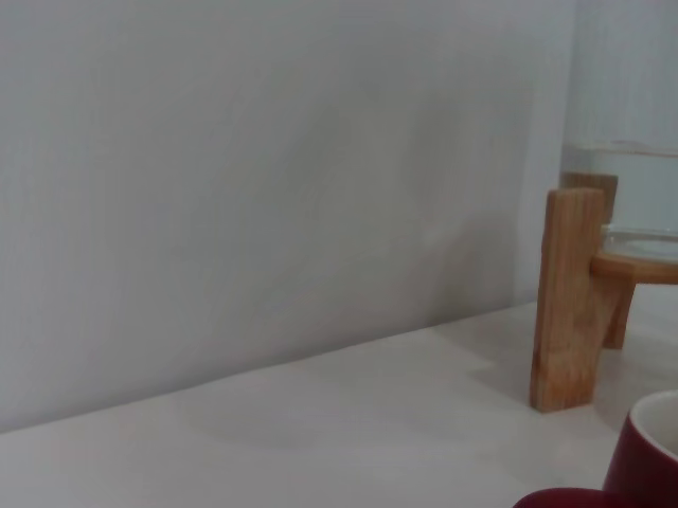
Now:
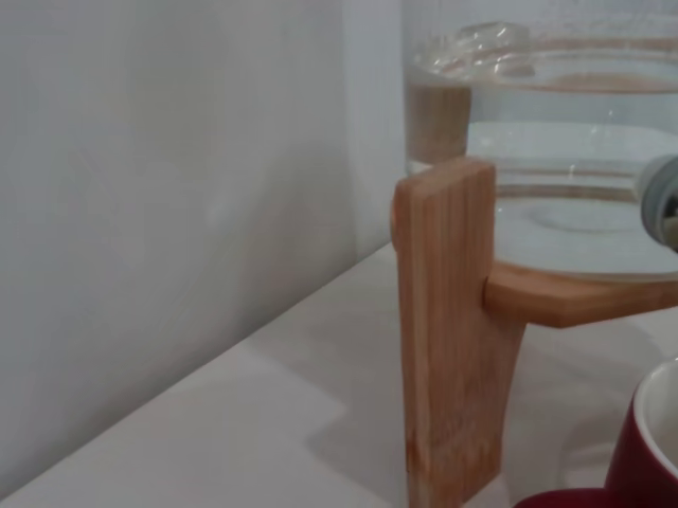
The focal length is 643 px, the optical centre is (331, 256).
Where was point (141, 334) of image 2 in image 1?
[371, 300]
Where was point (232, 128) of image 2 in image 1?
[449, 189]
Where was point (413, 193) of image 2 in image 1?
[556, 194]
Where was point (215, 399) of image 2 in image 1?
[409, 347]
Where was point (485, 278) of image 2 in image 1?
[592, 255]
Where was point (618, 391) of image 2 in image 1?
out of view
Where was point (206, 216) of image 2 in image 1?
[422, 238]
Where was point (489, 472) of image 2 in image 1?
[585, 397]
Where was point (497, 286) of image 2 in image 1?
[598, 258]
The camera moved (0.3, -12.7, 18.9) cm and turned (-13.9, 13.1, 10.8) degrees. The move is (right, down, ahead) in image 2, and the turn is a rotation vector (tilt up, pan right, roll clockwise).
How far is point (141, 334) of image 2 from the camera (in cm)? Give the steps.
Same point in image 1: (371, 300)
Lens distortion: small
Without the rotation = (371, 300) rotated by (13.9, -13.1, -10.8) degrees = (215, 148)
Disparity in y = 148 − 334 = -186 px
Pixels from centre = 148 − 256 = -108 px
Depth = (focal length × move down − pixels from centre × move ahead) / disparity = (643 × (-12.7) − (-108) × 18.9) / (-186) = (-8166.1 − (-2041.2)) / (-186) = -6124.9 / (-186) = 32.9 cm
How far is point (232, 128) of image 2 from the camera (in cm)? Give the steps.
Same point in image 1: (449, 189)
Lens distortion: small
Without the rotation = (449, 189) rotated by (13.9, -13.1, -10.8) degrees = (273, 18)
Disparity in y = 18 − 128 = -110 px
Pixels from centre = 18 − 256 = -238 px
Depth = (focal length × move down − pixels from centre × move ahead) / disparity = (643 × (-12.7) − (-238) × 18.9) / (-110) = (-8166.1 − (-4498.2)) / (-110) = -3667.9 / (-110) = 33.3 cm
